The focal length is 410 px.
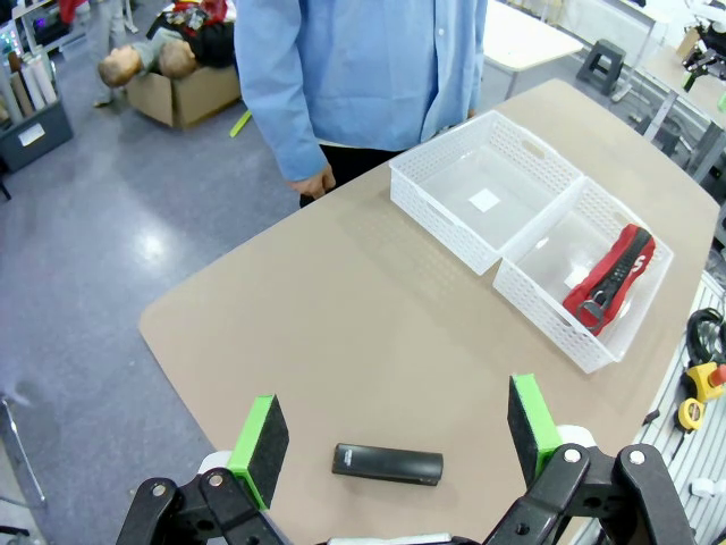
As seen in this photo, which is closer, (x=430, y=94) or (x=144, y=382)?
(x=430, y=94)

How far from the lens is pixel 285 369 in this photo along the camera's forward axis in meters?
0.49

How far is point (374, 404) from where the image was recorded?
476 millimetres

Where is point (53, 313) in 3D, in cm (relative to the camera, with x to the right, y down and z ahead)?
(-134.1, 14.7, 142.2)

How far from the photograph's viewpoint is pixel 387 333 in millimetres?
529

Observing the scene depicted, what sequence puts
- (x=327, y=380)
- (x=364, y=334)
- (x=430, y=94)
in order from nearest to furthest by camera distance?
(x=327, y=380) < (x=364, y=334) < (x=430, y=94)

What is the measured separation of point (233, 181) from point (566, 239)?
5.350ft

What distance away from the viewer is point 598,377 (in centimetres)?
51.7

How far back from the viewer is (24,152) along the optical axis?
6.010ft

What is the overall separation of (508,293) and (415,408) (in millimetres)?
215

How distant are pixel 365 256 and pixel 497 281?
0.629 ft

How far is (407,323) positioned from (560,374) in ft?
0.75

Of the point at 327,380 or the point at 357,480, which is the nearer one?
the point at 357,480

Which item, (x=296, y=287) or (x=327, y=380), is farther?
(x=296, y=287)

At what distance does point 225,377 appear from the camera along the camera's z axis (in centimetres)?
47.5

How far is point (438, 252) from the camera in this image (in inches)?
23.89

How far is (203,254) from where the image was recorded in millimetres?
1652

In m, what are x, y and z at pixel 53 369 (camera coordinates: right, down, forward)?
(-1.244, 0.359, 1.294)

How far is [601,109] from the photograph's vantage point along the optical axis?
37.19 inches

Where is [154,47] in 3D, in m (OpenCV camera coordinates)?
(-1.131, -1.257, 1.775)

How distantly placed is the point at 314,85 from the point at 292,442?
0.54 meters

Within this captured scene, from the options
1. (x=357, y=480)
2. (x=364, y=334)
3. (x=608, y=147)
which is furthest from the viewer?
(x=608, y=147)

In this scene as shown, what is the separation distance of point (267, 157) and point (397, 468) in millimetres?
1866
